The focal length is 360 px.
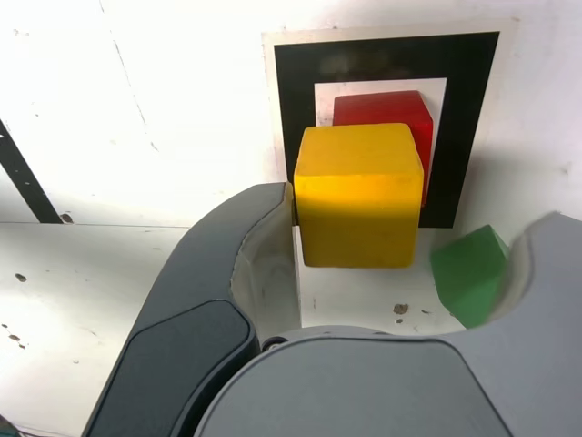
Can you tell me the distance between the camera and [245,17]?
0.158m

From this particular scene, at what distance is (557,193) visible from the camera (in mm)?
189

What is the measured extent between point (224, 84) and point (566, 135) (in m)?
0.169

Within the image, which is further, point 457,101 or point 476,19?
point 457,101

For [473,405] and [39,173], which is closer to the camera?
[473,405]

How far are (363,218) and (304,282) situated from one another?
15.2cm

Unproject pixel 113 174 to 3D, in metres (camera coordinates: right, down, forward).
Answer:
(-0.110, -0.028, 0.222)

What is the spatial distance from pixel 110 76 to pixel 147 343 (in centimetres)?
16.5

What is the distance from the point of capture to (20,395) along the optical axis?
474 millimetres

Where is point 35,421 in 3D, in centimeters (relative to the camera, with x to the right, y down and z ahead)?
(-37.9, 30.2, 52.7)

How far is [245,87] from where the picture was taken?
178 millimetres

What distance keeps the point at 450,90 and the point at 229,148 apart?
4.58 inches

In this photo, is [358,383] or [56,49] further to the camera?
[56,49]

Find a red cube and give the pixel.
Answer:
[387, 109]

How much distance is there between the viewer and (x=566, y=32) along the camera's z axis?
0.145m

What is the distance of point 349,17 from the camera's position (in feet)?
0.501

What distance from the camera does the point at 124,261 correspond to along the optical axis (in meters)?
0.272

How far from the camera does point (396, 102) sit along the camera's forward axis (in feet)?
0.516

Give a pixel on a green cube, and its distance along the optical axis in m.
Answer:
(467, 273), 0.194 m

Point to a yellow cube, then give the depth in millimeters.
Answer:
[359, 197], 111 millimeters
